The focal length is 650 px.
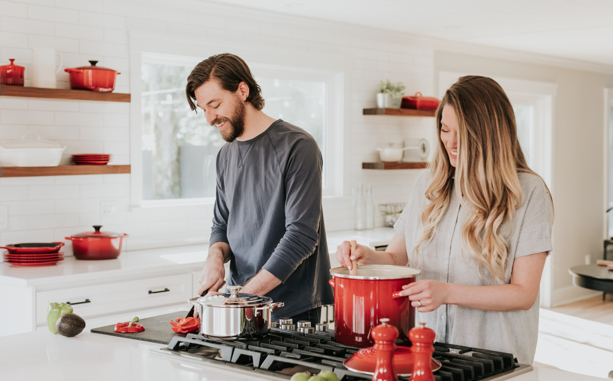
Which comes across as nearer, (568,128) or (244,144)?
(244,144)

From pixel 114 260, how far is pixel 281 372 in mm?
2373

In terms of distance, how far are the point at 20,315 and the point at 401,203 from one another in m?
3.33

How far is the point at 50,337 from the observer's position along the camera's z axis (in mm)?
1889

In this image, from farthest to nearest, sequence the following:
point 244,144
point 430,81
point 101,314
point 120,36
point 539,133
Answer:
1. point 539,133
2. point 430,81
3. point 120,36
4. point 101,314
5. point 244,144

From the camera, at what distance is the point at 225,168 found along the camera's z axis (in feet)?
8.05

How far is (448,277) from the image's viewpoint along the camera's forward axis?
6.14 ft

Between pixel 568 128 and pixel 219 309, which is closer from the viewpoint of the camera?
pixel 219 309

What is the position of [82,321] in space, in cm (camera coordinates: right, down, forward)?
(-65, 38, 190)

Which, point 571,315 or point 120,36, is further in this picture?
point 571,315

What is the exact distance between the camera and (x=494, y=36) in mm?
5619

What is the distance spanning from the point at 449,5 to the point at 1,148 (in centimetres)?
290

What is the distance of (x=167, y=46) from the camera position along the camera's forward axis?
4.14 meters

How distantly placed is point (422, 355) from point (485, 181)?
0.67 m

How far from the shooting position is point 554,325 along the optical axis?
6346mm

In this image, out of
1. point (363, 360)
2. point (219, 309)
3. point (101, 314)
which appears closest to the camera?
point (363, 360)

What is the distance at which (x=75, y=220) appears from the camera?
12.5ft

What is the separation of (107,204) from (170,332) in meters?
2.23

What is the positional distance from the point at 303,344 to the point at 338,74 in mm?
3732

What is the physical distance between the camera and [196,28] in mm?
4279

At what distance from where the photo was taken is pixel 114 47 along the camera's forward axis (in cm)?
393

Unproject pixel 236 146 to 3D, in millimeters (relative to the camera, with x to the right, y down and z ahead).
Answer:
(-257, -162, 2392)

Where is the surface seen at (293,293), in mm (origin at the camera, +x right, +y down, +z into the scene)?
(-46, 356, 2264)
